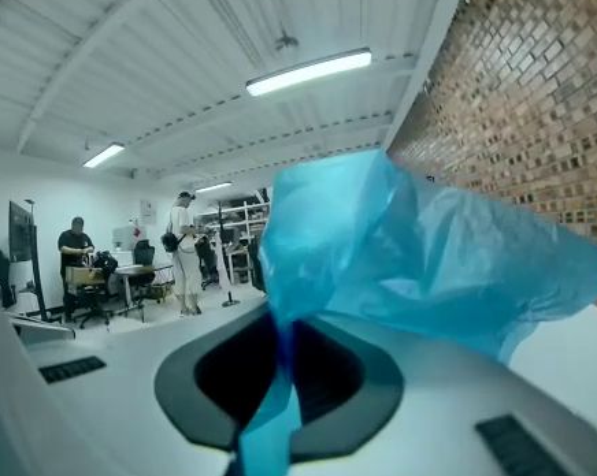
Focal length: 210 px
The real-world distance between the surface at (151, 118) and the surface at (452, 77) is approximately 3483 mm.
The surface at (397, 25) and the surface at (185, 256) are 3643 mm apart.
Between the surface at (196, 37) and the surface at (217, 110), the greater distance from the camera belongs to the surface at (217, 110).
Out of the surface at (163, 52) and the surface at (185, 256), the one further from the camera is the surface at (185, 256).
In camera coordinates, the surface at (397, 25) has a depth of 1176 mm.
